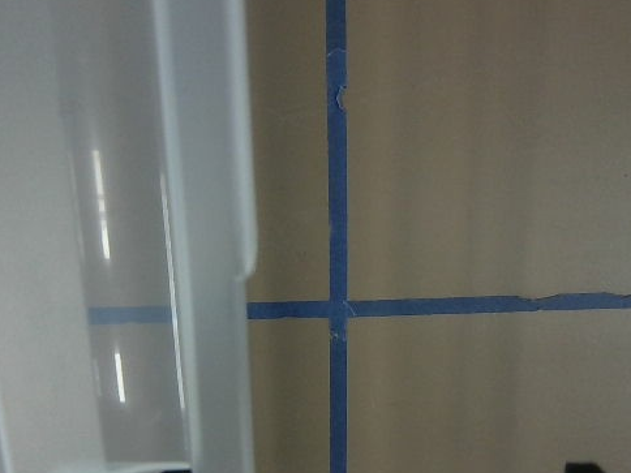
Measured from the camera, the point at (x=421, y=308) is 33.5cm away.
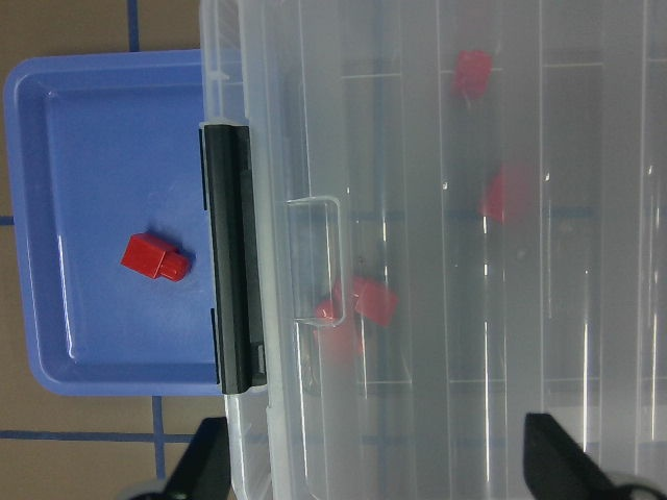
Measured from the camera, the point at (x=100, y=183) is 48.8cm away.
